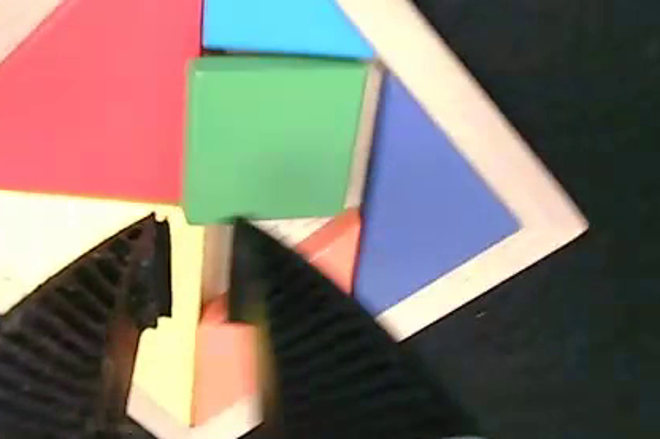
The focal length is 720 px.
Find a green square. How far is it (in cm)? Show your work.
Position in the image: (273, 137)
Edges: (186, 139), (370, 139)
Size in the image = 370 − 186 = 184 px
Physical size ≈ 4.1 cm
Depth = focal length × physical size / size in the image = 720 × 4.1 / 184 = 16.0 cm
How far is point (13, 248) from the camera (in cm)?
17.4
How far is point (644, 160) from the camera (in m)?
0.164
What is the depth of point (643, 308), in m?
0.183
